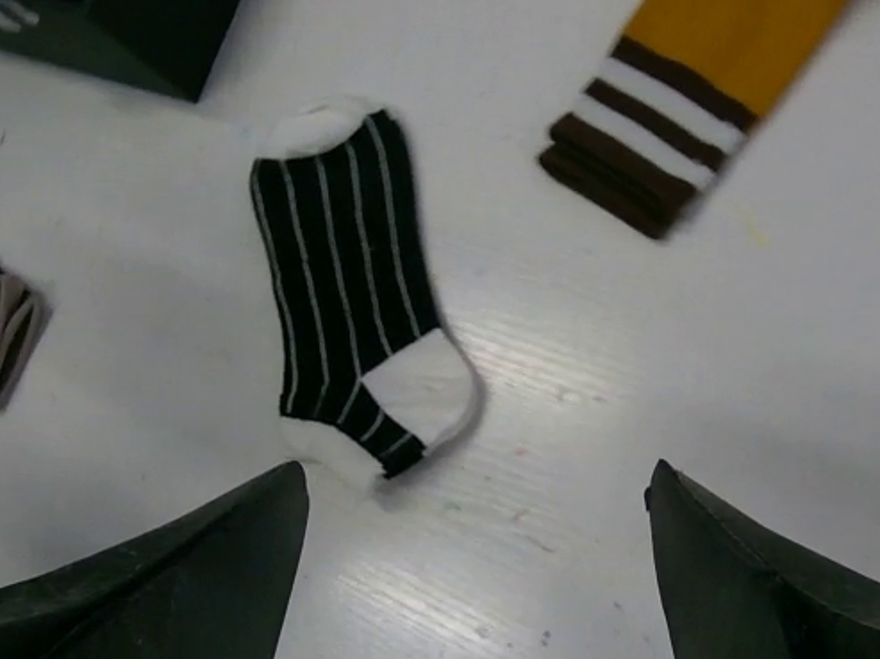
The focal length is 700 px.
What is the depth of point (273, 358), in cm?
35.0
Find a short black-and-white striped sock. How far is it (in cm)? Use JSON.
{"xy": [381, 386], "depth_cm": 32.0}
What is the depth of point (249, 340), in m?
0.356
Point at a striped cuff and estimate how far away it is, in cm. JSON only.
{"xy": [650, 133], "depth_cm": 30.7}
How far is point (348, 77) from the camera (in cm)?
36.3
